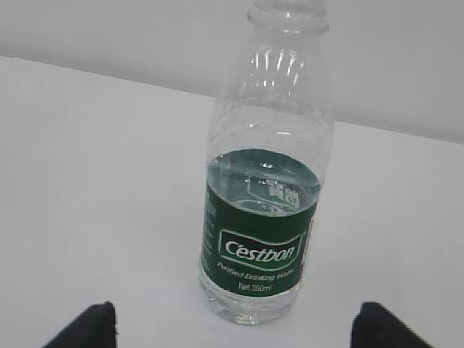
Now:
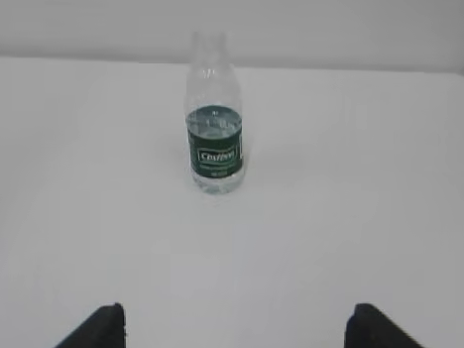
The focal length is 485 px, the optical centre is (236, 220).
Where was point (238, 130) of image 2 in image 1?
[309, 207]
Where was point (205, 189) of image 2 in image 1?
[221, 311]
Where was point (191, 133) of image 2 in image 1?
[214, 195]
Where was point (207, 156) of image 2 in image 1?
[238, 248]
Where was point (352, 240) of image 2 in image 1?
out of view
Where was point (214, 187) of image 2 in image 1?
[239, 312]
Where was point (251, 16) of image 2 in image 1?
[329, 52]
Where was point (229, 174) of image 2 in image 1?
[274, 291]
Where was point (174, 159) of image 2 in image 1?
[175, 242]
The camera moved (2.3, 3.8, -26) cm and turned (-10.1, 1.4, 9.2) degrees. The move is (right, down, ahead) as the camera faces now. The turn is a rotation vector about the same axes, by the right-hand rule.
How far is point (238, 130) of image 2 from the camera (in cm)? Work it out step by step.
Same point in image 1: (309, 207)
Lens distortion: small
With the camera's turn undone = (309, 207) rotated by (10.1, -1.4, -9.2) degrees = (288, 110)
Shift in x = 288 − 238 = 50 px
Pixels from centre = 288 − 236 = 52 px
Depth = (focal length × move right − pixels from centre × move ahead) / shift = (485 × 2.3 − 52 × (-26)) / 50 = (1115.5 − (-1352)) / 50 = 2467.5 / 50 = 49.4 cm
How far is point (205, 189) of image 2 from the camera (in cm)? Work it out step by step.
Same point in image 1: (221, 311)
Lens distortion: small
With the camera's turn undone = (221, 311) rotated by (10.1, -1.4, -9.2) degrees = (217, 227)
Shift in y = 227 − 189 = 38 px
Pixels from centre = 227 − 220 = 7 px
Depth = (focal length × move down − pixels from centre × move ahead) / shift = (485 × 3.8 − 7 × (-26)) / 38 = (1843 − (-182)) / 38 = 2025 / 38 = 53.3 cm
